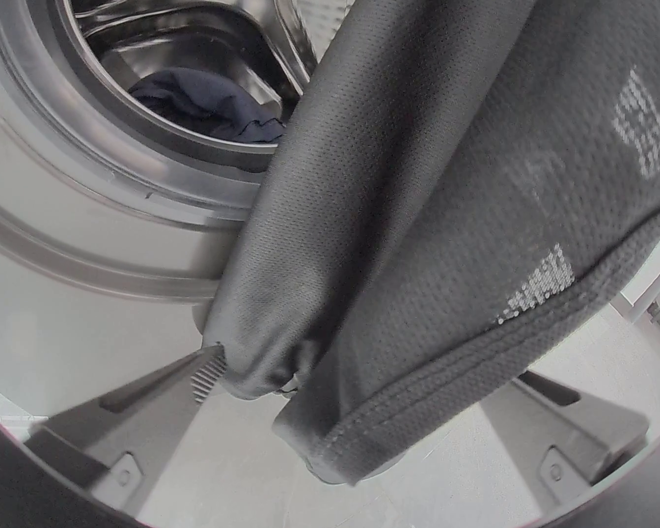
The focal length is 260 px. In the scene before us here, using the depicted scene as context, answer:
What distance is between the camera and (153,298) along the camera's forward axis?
0.14m

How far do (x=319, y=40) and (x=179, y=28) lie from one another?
0.21 meters

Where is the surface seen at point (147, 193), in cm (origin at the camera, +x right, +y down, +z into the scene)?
(-8.7, -3.0, 10.2)

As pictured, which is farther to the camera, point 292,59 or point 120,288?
point 292,59

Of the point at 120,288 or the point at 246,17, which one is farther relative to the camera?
the point at 246,17

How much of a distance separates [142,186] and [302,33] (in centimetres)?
35.6

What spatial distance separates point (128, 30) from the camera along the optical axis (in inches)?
7.11

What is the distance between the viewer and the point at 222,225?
14.1cm

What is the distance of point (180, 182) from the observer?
109 millimetres

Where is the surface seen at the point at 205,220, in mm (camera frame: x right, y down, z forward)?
(-68, -22, 131)

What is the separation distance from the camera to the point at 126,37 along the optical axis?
0.611 feet

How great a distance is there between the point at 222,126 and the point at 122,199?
0.426 ft

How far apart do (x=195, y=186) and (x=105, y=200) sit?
4.6 centimetres

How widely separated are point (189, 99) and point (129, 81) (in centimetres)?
19.0

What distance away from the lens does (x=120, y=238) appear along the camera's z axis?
11.2 cm

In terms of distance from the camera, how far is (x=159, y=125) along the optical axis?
122 mm

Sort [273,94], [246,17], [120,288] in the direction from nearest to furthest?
[120,288] < [246,17] < [273,94]

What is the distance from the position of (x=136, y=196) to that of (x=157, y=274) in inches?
2.22

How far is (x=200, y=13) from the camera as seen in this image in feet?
0.67

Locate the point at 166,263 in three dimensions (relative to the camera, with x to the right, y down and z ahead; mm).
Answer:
(-97, 3, 139)

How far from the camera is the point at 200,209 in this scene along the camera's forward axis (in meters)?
0.12

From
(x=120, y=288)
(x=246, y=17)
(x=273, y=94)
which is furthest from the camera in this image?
(x=273, y=94)

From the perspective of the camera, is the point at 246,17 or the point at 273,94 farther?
the point at 273,94
